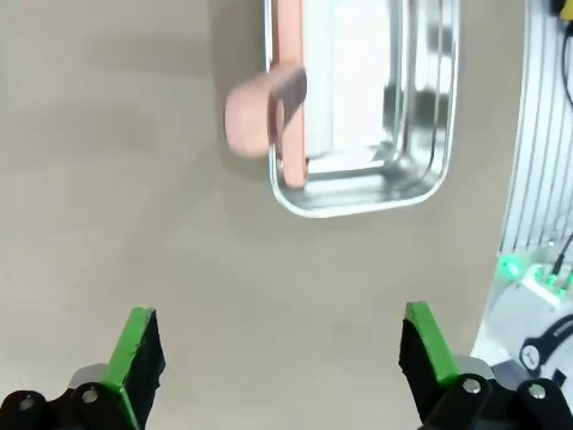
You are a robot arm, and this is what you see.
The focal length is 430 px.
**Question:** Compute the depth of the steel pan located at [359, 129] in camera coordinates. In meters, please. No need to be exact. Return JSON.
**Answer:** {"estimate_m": 0.32}

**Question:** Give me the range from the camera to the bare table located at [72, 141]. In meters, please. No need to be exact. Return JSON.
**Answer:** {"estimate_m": 0.28}

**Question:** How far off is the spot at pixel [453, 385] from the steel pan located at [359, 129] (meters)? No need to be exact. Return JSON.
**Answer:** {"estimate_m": 0.25}

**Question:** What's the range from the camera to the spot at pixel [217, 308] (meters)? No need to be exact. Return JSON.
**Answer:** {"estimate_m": 0.36}

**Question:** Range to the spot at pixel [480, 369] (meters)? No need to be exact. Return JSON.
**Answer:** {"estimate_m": 0.10}

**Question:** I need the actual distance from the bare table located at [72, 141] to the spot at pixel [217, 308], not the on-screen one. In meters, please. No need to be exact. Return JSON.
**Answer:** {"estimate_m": 0.18}

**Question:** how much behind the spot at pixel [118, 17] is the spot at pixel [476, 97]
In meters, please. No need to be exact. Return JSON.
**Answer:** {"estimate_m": 0.09}

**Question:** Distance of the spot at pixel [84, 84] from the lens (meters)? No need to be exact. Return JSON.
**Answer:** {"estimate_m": 0.26}

